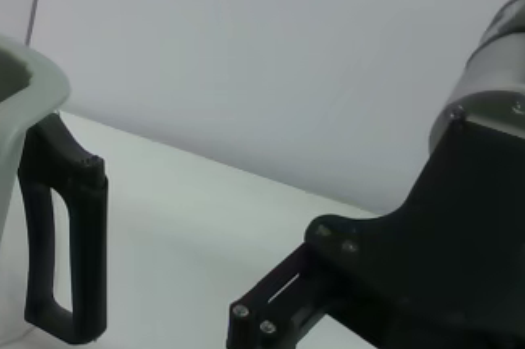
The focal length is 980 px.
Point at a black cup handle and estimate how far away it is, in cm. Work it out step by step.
Pixel: (55, 163)
Opposite edges: (63, 123), (63, 340)
Size in the image = 340 - 123 = 217 px
Real size ~ 10.3 cm
Distance from the camera = focal length * real size / size in the image = 980 * 10.3 / 217 = 46.5 cm
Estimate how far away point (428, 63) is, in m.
0.807
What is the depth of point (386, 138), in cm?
83.4
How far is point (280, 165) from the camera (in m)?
0.861
